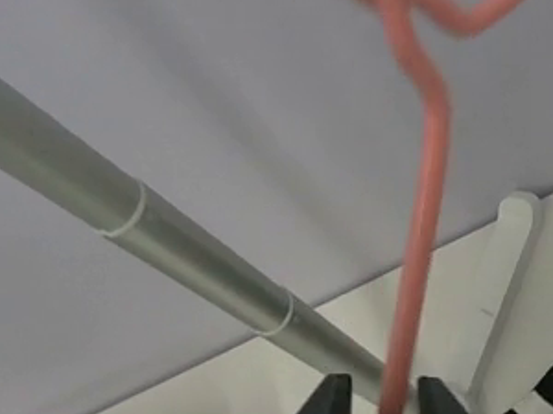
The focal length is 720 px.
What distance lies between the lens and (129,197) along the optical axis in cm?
23.8

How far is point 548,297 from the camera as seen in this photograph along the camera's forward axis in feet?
1.676

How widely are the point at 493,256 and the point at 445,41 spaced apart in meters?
0.188

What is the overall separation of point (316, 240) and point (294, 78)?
15.9cm

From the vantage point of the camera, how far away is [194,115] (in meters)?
0.426

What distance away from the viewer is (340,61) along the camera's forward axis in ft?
1.357

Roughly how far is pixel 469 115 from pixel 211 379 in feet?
1.093

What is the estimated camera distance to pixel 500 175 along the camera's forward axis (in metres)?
0.523

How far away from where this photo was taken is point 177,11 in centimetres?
37.5

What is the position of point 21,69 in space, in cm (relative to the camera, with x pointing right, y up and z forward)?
(-12.2, 6.6, 38.5)

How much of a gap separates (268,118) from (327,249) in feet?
0.488

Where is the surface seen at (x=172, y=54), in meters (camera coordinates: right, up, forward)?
(-0.051, 0.077, 0.393)

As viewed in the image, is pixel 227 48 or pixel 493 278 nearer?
pixel 227 48

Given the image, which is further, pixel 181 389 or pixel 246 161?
pixel 181 389

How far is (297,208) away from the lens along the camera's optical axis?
50.8cm

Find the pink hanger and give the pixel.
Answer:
(421, 219)

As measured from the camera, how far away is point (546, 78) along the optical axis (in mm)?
452

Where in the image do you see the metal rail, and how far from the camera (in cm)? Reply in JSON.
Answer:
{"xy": [70, 175], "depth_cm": 22.1}

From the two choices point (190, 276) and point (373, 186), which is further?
point (373, 186)
